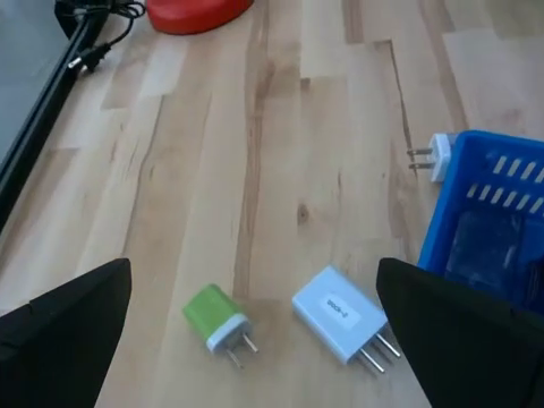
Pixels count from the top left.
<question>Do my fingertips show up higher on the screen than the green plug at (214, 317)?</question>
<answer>Yes.</answer>
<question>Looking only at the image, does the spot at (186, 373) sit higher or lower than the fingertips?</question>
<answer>The spot at (186, 373) is lower in the image.</answer>
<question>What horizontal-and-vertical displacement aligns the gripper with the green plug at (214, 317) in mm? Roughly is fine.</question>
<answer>Pointing the fingers straight at the green plug at (214, 317) calls for a shift of 16 millimetres left and 85 millimetres down.</answer>
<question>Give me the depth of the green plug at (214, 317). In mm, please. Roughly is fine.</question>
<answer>Measured from the camera, the green plug at (214, 317) is 224 millimetres away.</answer>
